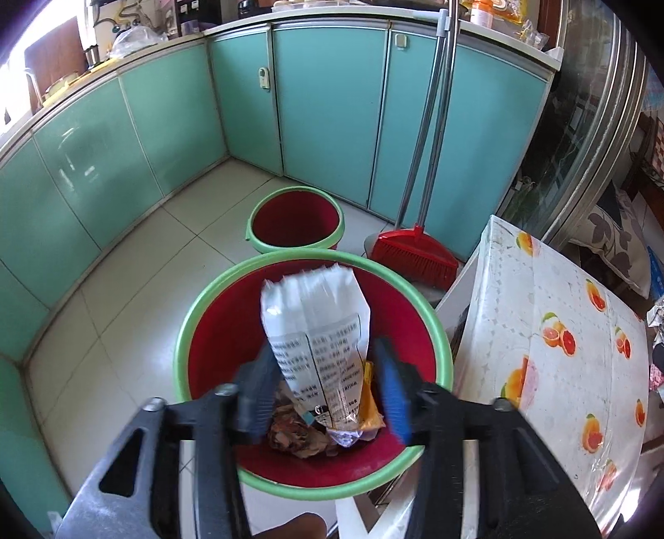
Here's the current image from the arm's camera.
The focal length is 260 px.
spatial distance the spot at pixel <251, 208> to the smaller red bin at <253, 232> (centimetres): 46
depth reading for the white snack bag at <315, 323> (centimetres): 9
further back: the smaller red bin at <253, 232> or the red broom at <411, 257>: red broom
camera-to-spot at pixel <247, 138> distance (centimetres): 104
